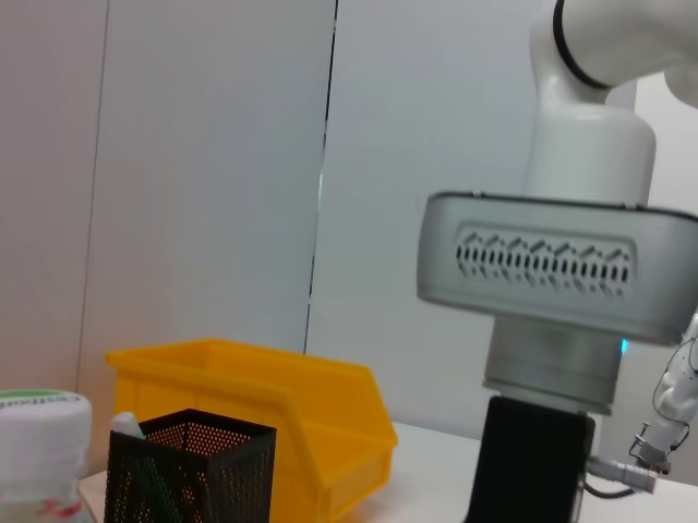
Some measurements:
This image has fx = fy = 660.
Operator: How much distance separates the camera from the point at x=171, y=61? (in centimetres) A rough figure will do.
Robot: 67 centimetres.
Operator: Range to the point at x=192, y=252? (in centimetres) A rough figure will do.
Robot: Its depth is about 71 centimetres.
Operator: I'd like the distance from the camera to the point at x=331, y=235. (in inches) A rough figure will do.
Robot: That's 37 inches.
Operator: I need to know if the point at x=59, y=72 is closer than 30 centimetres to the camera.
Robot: No
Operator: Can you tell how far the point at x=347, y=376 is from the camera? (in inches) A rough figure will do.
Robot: I'd say 23 inches.
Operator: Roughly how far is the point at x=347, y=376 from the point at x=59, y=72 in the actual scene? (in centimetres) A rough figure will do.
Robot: Around 35 centimetres, point to point.
